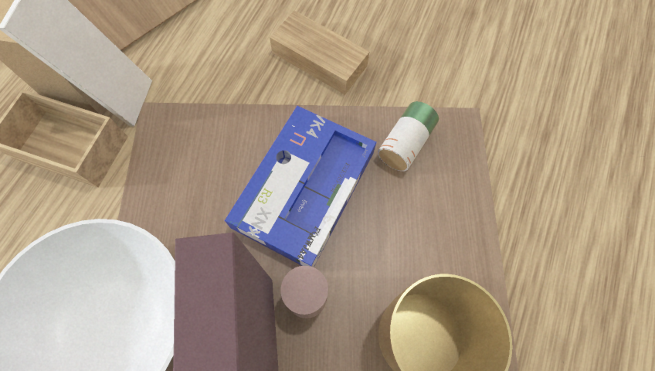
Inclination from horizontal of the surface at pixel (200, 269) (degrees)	0
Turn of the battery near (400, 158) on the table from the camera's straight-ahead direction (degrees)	31
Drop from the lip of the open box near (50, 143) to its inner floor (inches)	1.4
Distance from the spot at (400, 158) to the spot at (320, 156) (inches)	2.9
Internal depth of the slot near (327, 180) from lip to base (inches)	0.3
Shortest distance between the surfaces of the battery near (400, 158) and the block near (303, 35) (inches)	2.6
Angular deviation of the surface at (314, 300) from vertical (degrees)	90
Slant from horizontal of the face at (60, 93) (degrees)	90
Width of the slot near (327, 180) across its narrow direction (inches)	1.3
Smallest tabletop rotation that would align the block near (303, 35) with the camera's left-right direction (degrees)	34
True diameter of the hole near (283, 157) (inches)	0.5
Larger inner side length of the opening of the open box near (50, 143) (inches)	3.4
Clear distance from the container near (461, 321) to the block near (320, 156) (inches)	2.7
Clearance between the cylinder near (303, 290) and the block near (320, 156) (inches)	0.2
